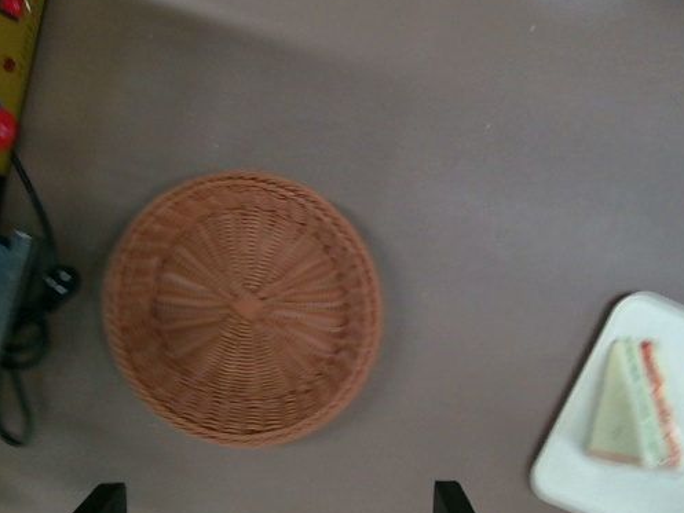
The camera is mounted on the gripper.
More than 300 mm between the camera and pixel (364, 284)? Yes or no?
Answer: Yes.
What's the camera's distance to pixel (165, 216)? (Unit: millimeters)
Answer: 562 mm.
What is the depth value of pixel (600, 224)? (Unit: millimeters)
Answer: 586 mm.
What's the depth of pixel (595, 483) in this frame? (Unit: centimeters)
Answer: 60.4 cm.
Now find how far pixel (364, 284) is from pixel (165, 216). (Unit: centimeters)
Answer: 21.8 cm.
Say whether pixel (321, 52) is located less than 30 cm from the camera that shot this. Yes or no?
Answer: No.
